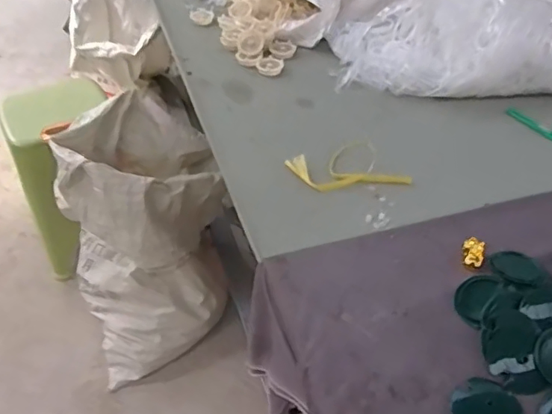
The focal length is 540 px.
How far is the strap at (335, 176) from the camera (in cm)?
82.7
